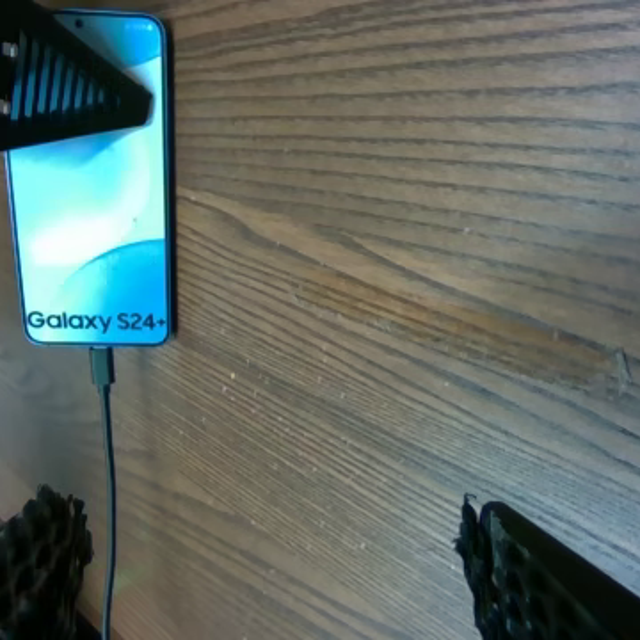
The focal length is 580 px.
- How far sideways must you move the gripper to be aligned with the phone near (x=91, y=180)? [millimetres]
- The side offset from the fingertips to the phone near (x=91, y=180) works out to 95 millimetres to the left.
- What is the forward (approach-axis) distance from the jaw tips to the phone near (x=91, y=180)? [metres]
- Moving straight along its axis, the tool tip reaches the level of the phone near (x=91, y=180) after 0.21 metres.
